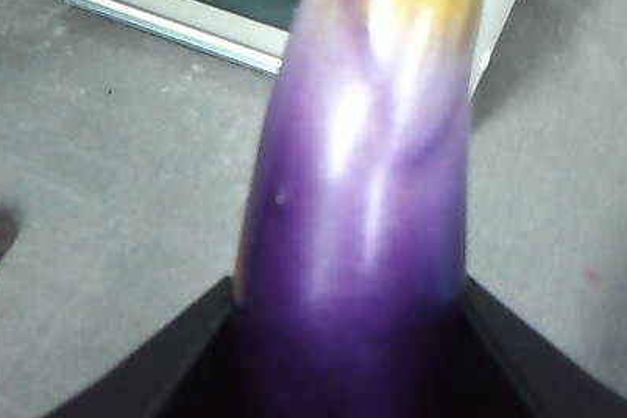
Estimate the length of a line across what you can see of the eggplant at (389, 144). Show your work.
Real size ≈ 2.8 cm
Edge pixels: (261, 136), (466, 149)
Size in the image = √((466 - 261)² + (149 - 136)²) = 205 px
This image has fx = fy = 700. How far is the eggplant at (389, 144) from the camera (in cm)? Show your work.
Distance = focal length · real size / size in the image = 700 · 2.8 / 205 = 9.6 cm
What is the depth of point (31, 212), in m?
0.491
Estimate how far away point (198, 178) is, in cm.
50.2
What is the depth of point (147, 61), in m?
0.560
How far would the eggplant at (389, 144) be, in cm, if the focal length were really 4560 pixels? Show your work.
Distance = focal length · real size / size in the image = 4560 · 2.8 / 205 = 62.3 cm
